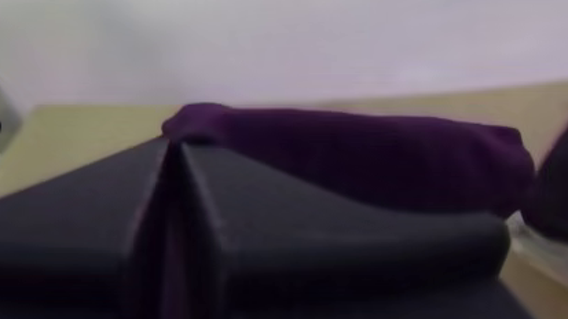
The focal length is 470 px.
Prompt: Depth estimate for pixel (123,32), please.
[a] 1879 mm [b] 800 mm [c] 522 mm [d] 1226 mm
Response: [b] 800 mm

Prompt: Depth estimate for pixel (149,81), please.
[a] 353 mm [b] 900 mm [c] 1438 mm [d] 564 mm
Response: [b] 900 mm

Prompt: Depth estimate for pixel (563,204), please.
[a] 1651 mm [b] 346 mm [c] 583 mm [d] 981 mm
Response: [b] 346 mm

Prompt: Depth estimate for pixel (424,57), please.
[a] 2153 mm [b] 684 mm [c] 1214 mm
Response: [b] 684 mm

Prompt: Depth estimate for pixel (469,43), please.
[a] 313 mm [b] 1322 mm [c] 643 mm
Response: [c] 643 mm

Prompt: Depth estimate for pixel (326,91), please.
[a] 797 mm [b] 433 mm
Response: [a] 797 mm

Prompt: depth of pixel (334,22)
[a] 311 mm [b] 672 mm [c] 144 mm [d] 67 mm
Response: [b] 672 mm

